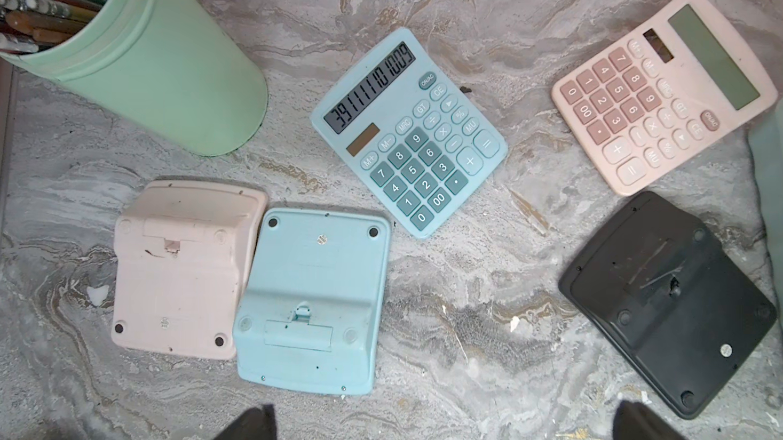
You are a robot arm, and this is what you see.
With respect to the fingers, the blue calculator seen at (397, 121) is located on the left.
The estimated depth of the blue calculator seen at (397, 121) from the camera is 318 mm.
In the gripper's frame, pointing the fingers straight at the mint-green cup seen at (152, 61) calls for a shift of 194 mm left and 66 mm up.
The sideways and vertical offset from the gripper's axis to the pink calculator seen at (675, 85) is 202 mm right and 41 mm up.
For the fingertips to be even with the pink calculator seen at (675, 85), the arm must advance 264 mm.
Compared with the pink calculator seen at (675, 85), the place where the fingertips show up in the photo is lower.
